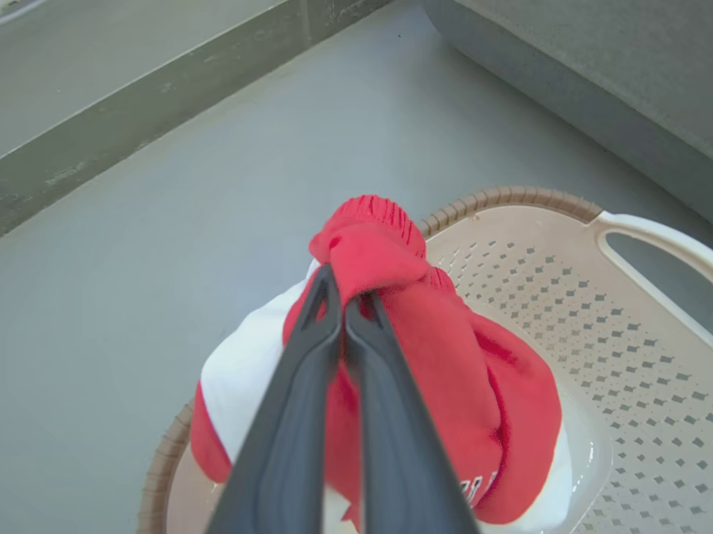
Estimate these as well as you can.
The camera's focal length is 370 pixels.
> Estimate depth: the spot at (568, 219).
About 22.3 centimetres.
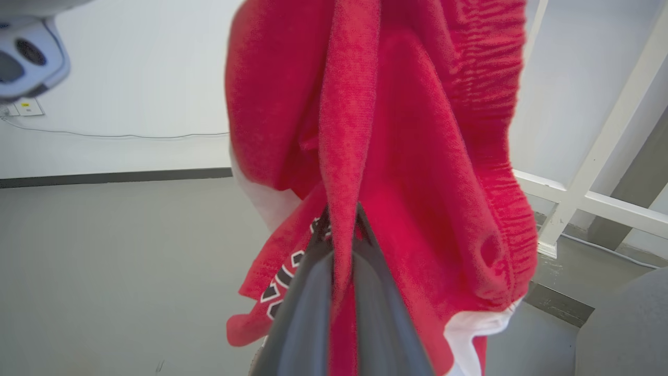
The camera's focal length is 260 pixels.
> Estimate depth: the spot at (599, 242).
About 72.8 centimetres.
